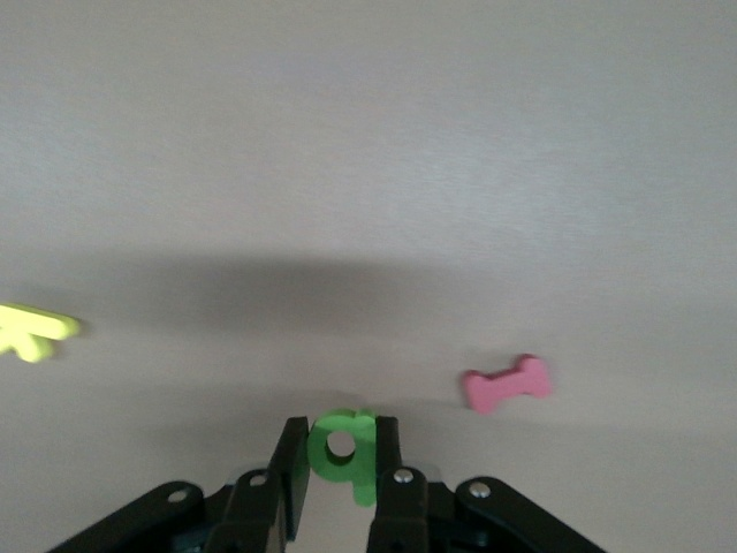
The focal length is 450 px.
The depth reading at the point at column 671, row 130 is 6.8 inches.
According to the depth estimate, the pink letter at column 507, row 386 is 6.9 inches from the camera.
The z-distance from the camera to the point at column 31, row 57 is 7.0 inches.
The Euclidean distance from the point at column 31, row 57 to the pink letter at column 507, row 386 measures 9.1 inches.
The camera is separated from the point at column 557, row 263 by 7.0 inches.
